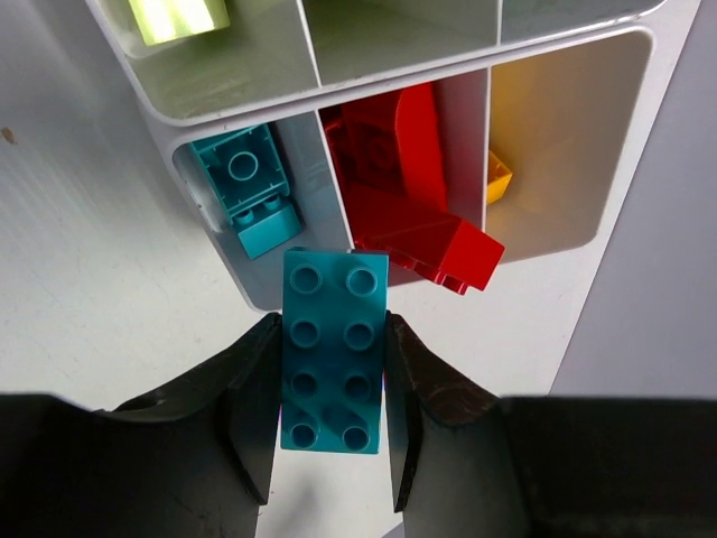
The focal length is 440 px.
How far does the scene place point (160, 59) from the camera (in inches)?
7.00

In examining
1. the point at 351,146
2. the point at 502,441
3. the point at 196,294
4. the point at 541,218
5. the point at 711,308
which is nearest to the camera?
the point at 502,441

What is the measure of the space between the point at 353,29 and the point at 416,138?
47mm

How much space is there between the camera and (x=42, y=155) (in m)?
0.186

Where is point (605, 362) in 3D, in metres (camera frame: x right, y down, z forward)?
(0.385, 0.135, 0.657)

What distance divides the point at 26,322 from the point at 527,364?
626 mm

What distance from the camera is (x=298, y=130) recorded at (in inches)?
6.40

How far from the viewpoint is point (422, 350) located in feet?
0.350

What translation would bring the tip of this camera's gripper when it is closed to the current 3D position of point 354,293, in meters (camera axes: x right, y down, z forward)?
(0.007, -0.011, -0.017)

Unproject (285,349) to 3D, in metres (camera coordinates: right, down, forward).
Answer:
(-0.020, 0.023, 0.136)

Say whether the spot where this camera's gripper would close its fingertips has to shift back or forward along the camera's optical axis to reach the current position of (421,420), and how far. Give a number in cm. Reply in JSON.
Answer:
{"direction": "back", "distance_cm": 8.1}

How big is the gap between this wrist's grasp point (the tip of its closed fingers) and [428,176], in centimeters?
6.8

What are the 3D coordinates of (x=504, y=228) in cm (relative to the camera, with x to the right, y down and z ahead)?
(7.5, -2.2, 21.4)

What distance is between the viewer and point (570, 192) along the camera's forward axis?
0.193 metres

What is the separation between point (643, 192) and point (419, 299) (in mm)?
294

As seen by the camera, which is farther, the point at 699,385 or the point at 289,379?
the point at 699,385

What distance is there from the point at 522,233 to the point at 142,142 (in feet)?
0.603

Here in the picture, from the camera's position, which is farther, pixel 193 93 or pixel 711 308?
pixel 711 308

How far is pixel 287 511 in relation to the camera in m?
0.523

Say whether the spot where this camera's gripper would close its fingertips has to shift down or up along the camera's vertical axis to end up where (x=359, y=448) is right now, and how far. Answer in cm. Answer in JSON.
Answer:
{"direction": "down", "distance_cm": 3.8}

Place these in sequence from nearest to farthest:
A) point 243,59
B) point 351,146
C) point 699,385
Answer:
point 243,59 < point 351,146 < point 699,385

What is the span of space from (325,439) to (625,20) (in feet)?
0.514

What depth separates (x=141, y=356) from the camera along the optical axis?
0.276 metres

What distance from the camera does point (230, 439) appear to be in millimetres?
78

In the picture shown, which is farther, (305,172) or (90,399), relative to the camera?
(90,399)

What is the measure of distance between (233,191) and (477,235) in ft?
0.349

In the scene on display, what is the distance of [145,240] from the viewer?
0.763 feet
